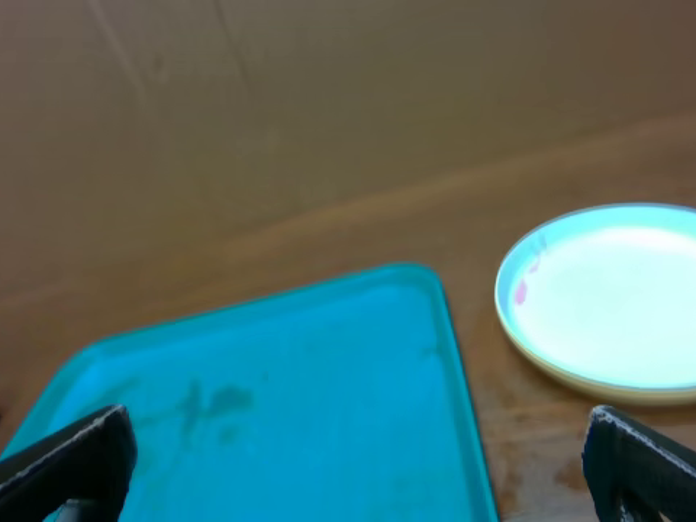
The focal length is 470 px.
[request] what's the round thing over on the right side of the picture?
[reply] a shallow white dish
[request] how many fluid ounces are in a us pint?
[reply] 16 fluid ounces
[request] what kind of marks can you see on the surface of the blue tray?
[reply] faint dark smudges
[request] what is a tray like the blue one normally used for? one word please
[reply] carrying
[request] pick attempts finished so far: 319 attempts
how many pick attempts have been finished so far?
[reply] 319 pick attempts have been finished so far.
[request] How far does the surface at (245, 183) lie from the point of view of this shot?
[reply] ~66.0 centimeters.
